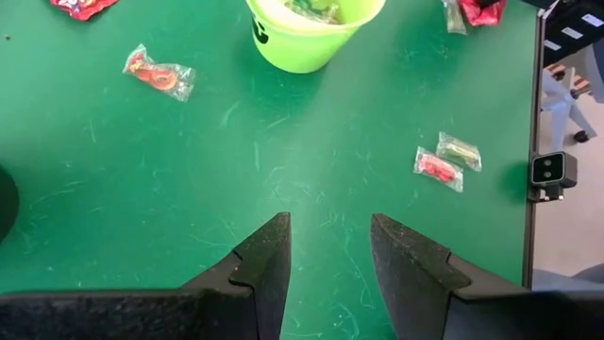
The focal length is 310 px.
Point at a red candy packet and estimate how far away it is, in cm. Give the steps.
Pixel: (481, 17)
Opposite edges: (465, 13), (502, 13)
Apparent size = 502 − 465 = 37 px
True size ≈ 6.2 cm
Distance from the camera = focal length × true size ÷ apparent size = 310 × 6.2 ÷ 37 = 51.9 cm
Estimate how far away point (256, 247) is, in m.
0.077
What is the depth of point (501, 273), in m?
0.412
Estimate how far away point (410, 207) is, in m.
0.397
